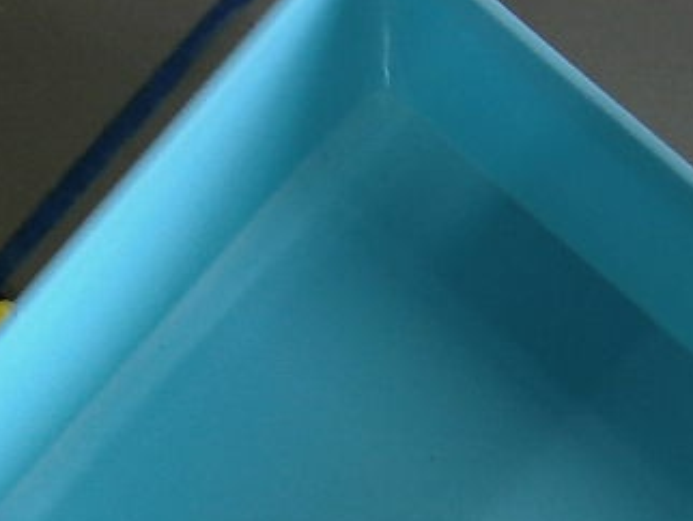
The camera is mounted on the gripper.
Depth of point x=74, y=491 from the viewer?
a) 221 millimetres b) 354 millimetres
b
Tell me the distance between the camera and point x=614, y=37.
a) 843 millimetres b) 377 millimetres c) 252 millimetres d) 564 millimetres
b
Give me the range from the camera to point x=616, y=487.
a) 517 millimetres b) 350 millimetres
b
Distance, point x=616, y=487 to point x=435, y=153?
a) 724 millimetres b) 413 millimetres c) 236 millimetres d) 134 millimetres
d
i need the depth for point x=435, y=153
a) 370 millimetres b) 97 millimetres c) 237 millimetres d) 152 millimetres
a
How far are point x=474, y=285 and point x=160, y=181 from each other?
a) 132 millimetres b) 712 millimetres c) 406 millimetres d) 231 millimetres
a
Could you estimate how far point x=474, y=285 is from the camera?
a) 363 millimetres b) 183 millimetres
a
